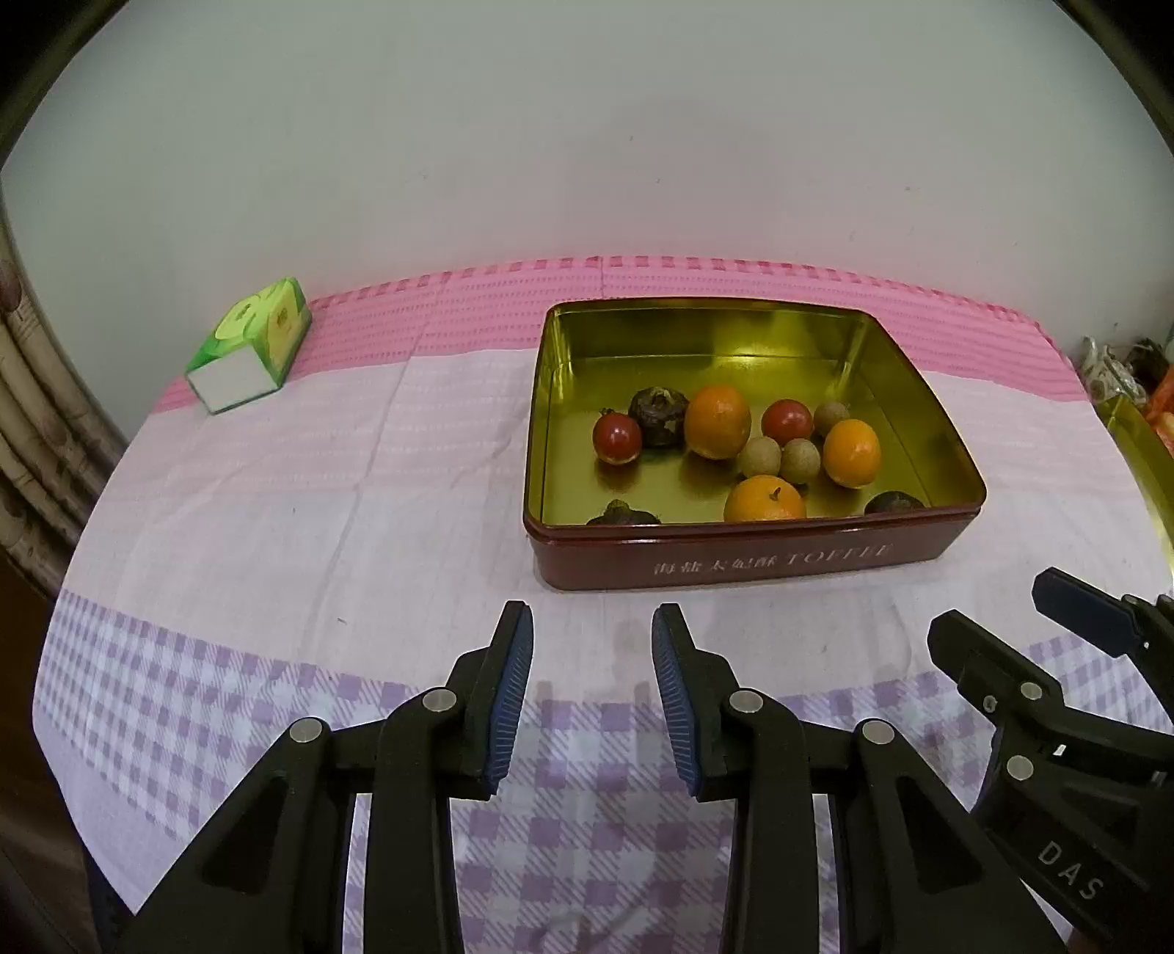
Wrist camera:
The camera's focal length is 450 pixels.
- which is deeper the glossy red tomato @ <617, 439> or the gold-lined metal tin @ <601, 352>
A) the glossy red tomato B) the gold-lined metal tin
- B
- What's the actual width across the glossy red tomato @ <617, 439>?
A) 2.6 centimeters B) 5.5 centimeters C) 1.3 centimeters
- A
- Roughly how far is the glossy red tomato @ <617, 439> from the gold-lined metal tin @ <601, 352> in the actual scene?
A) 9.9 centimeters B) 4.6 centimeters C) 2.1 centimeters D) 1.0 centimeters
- A
